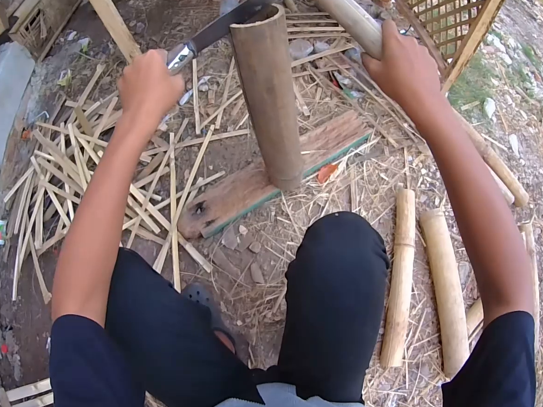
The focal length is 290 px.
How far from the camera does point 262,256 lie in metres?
0.804

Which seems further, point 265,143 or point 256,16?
point 265,143

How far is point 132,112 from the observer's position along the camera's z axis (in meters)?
0.302

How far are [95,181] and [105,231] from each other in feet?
0.188

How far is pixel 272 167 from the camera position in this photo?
2.383 feet

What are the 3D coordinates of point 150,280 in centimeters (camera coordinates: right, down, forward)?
(-17.1, 10.7, 36.8)

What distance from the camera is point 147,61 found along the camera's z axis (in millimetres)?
309

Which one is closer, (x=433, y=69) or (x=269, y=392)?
(x=433, y=69)

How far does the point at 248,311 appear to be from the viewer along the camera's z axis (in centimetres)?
75.0

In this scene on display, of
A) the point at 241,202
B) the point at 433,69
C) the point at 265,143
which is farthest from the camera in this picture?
the point at 241,202

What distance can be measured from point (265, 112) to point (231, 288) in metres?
0.487

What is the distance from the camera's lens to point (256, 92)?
1.581 ft

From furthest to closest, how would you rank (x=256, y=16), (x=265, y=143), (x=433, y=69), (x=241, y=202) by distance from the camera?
(x=241, y=202) > (x=265, y=143) > (x=256, y=16) > (x=433, y=69)

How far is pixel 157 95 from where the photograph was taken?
31.7 cm

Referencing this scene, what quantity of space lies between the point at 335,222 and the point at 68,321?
1.078 ft

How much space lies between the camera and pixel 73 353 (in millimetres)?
192

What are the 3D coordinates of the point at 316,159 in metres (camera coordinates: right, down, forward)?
(0.142, -0.140, 0.881)

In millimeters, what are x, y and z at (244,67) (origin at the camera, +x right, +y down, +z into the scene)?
(-42, -227, 436)

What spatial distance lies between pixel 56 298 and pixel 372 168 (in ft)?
3.029

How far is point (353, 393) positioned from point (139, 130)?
51.8 centimetres

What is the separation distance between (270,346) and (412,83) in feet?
2.299

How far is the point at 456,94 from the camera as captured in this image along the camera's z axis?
1.038 meters

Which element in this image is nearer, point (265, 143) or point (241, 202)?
point (265, 143)
